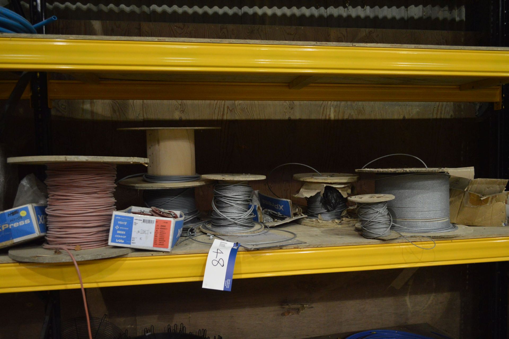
distance from camera to the pink cable coil @ x=79, y=204?
The camera is 1.39 metres from the pink cable coil @ x=79, y=204.
distance from camera to the blue and white box @ x=144, y=230?
The camera is 1.38 metres from the blue and white box @ x=144, y=230.
distance from camera to the grey cable spool @ x=415, y=197?
The camera is 1.58 metres from the grey cable spool @ x=415, y=197.
distance from camera to the wooden cable reel @ x=168, y=156?
The camera is 1.65 metres from the wooden cable reel @ x=168, y=156.
distance from camera to the surface at x=423, y=92?
The camera is 1.98 metres from the surface at x=423, y=92.
distance from camera to the surface at x=508, y=72?
The camera is 1.50 metres from the surface at x=508, y=72.
Taking depth into account, what's the distance between the wooden cable reel @ x=168, y=156 and the pink cable coil @ x=79, y=204?
Approximately 0.37 metres.
